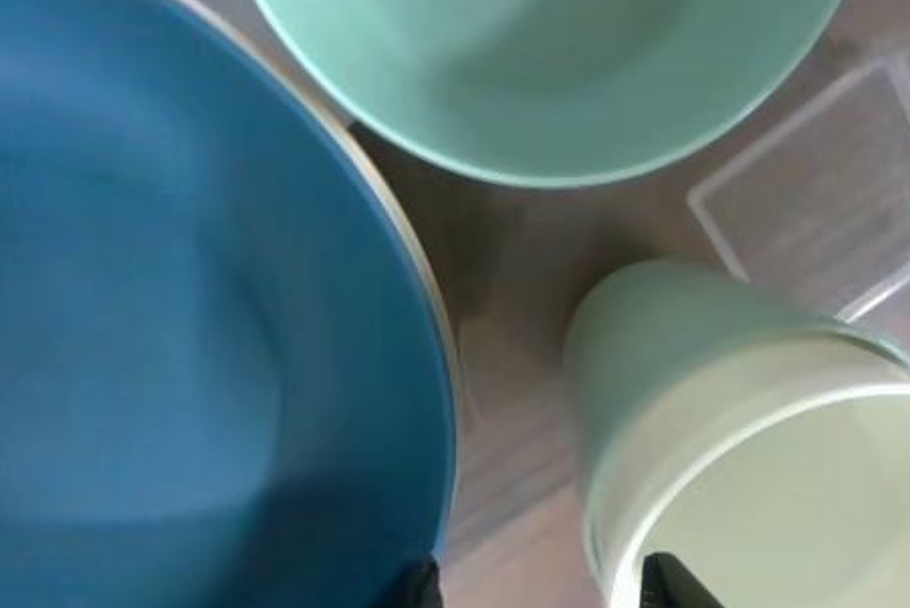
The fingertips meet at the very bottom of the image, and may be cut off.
tool tip to the green bowl near (543,89) = 4.8 in
the blue bowl near (180,425) left-right offset from the gripper axis = 4.0 in to the left
the blue bowl near (180,425) forward separation from the jaw tips along the approach axis = 3.2 in
